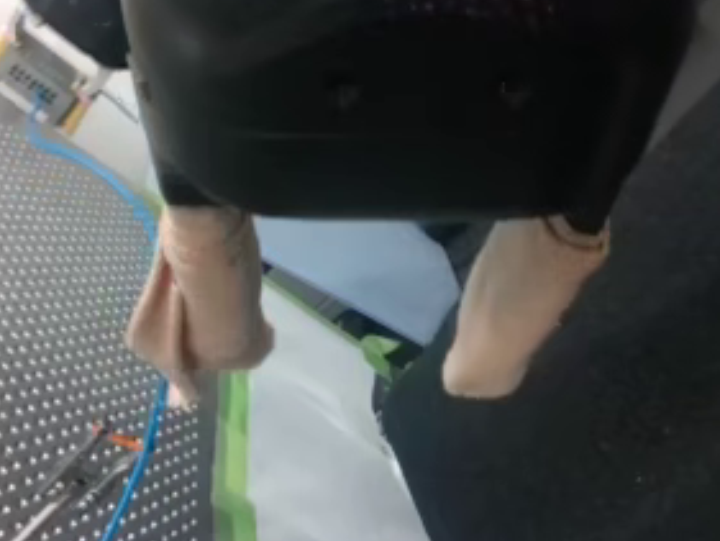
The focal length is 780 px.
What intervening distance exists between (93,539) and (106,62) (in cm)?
34.0

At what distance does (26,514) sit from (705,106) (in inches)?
35.80

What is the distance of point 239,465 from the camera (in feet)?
2.454

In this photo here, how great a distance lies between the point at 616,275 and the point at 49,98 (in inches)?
29.34

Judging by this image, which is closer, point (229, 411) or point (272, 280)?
point (229, 411)

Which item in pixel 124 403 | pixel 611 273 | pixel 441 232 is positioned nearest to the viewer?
pixel 124 403

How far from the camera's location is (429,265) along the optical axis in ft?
4.853

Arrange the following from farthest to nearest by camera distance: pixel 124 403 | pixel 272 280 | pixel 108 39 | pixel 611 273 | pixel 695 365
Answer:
pixel 272 280
pixel 611 273
pixel 695 365
pixel 124 403
pixel 108 39

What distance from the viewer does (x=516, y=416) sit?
3.239ft

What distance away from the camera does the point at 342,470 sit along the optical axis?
0.895 meters

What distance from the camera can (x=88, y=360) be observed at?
69.0 cm

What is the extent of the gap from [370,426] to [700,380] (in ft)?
1.328

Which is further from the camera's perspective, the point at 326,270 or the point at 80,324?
the point at 326,270

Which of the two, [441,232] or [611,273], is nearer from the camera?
[611,273]

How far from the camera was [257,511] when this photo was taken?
720mm

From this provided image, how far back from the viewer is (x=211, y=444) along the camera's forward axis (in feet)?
2.413

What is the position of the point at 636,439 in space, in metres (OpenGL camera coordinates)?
(0.309, -0.190, -0.887)

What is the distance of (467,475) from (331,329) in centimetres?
30.2

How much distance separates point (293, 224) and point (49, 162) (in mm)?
427

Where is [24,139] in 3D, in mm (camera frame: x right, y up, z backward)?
(-385, 150, -881)

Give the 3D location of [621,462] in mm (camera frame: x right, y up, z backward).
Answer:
(292, -215, -884)

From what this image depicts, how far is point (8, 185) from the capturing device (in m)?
0.793

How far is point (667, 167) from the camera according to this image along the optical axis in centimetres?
101.3
